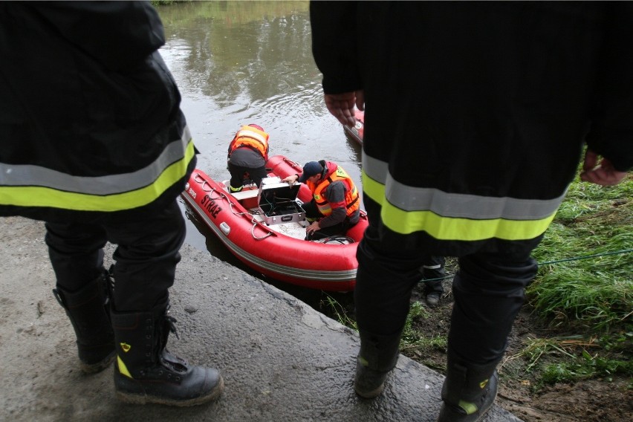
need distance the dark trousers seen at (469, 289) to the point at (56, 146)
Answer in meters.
1.29m
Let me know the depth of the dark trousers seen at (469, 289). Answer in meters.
1.82m
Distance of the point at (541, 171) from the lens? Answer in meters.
1.60m
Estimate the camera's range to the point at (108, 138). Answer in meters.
1.71m
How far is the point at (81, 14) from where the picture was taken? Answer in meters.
1.54m
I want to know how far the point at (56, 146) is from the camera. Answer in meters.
1.70m
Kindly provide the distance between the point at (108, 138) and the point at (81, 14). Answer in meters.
0.35m
